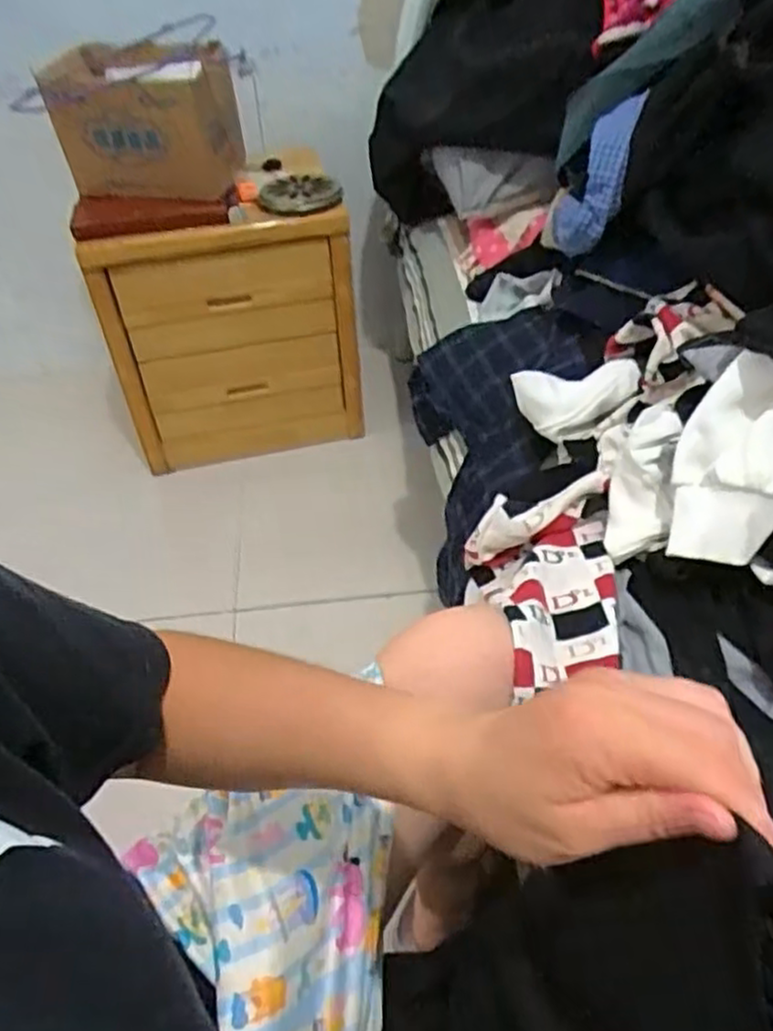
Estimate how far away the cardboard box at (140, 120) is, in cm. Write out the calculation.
Endpoints: (50, 120), (240, 120)
Real size ~ 30.5 cm
Size in pixels = 240 - 50 = 190 px
Focal length ~ 720 px
Depth = focal length * real size / size in pixels = 720 * 30.5 / 190 = 115.6 cm
